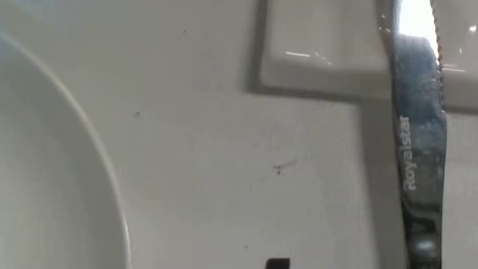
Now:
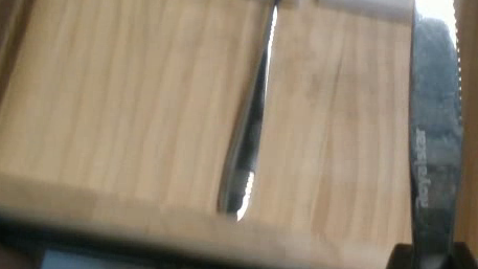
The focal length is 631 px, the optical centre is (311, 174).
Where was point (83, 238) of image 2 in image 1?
out of view
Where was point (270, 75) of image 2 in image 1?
out of view
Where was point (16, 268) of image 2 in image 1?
out of view
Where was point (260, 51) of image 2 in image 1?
out of view
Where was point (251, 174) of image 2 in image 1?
out of view
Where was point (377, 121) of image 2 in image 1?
out of view
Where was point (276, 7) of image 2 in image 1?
out of view
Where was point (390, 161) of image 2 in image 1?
out of view
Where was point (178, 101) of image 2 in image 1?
out of view
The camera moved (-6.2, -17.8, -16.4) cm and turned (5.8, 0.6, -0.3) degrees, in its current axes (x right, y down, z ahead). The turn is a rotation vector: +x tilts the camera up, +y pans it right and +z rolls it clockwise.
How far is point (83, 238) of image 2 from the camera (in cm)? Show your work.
Same point in image 1: out of view, so can't triangulate
Depth ~ 33.4 cm
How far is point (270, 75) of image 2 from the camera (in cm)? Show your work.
Same point in image 1: out of view, so can't triangulate
Depth ~ 43.5 cm
